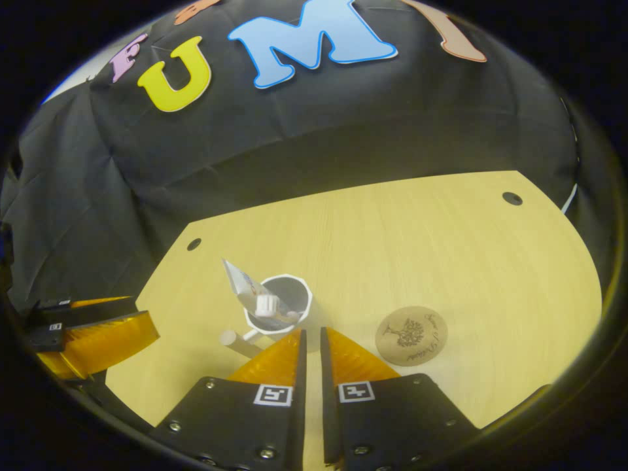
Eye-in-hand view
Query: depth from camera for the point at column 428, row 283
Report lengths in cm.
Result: 26.5
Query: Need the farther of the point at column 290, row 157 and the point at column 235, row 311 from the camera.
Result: point at column 290, row 157
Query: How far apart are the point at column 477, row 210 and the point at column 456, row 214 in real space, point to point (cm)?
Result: 6.0
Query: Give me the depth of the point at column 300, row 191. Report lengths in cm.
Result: 68.9
